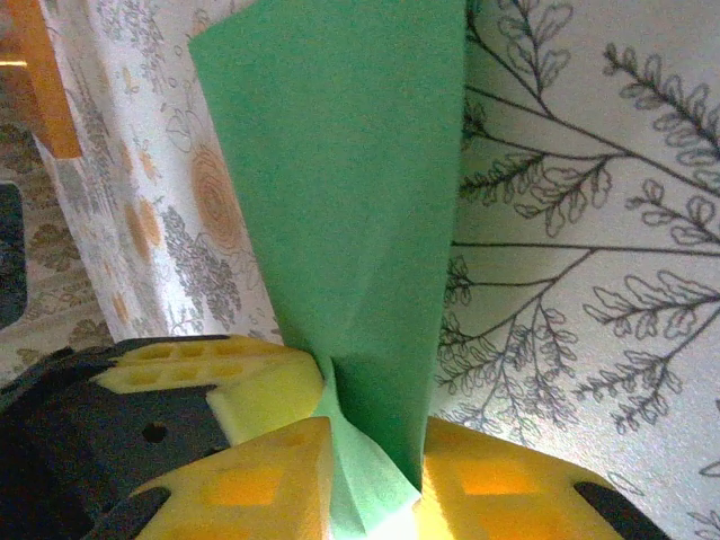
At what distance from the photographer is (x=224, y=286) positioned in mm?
194

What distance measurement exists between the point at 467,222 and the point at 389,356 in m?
0.041

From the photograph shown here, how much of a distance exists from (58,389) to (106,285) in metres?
0.391

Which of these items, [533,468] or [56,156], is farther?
[56,156]

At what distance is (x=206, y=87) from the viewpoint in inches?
5.52

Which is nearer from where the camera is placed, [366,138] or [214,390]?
[366,138]

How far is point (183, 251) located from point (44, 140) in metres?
0.228

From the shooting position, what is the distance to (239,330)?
0.198m

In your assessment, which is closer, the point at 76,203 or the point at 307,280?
the point at 307,280

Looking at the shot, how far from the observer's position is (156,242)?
259 mm

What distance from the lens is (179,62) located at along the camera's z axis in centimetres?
15.7

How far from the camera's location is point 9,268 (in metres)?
0.133

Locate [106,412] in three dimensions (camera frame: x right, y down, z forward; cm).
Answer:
(-6.5, 3.6, 11.2)

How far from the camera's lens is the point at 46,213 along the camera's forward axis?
1.988 ft

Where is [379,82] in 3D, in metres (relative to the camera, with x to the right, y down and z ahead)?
(0.004, -0.037, 0.086)

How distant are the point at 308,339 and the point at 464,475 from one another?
0.263 ft

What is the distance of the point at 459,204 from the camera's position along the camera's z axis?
0.083 meters

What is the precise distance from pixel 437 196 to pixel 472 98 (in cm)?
1.9

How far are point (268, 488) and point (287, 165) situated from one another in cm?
8.1

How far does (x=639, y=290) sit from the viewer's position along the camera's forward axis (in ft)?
0.207

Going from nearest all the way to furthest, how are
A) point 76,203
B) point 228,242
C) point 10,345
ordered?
point 228,242, point 76,203, point 10,345

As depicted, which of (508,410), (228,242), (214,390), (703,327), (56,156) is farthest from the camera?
(56,156)

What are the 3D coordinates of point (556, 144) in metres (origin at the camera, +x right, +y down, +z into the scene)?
(0.030, -0.019, 0.066)
